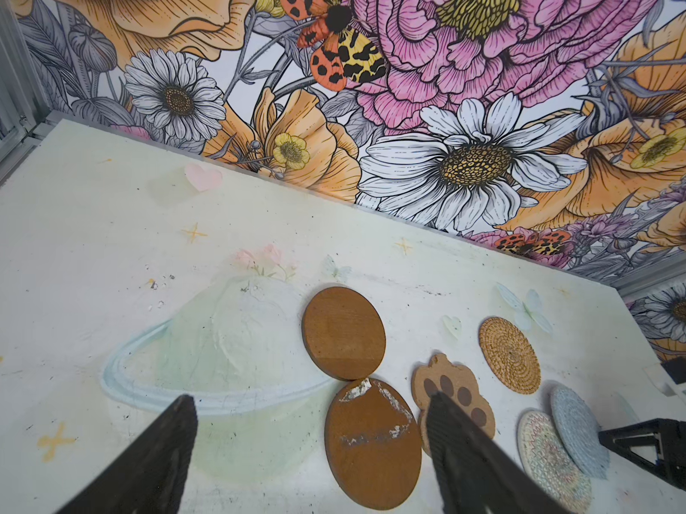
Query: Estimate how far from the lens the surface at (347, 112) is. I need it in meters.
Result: 0.396 meters
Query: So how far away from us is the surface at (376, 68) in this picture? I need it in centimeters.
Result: 35.5 centimeters
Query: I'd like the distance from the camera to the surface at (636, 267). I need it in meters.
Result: 0.726 meters
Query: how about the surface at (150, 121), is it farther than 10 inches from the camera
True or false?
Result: true
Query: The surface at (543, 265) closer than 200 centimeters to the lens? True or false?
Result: true
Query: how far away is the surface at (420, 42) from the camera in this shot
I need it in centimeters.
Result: 33.8 centimeters
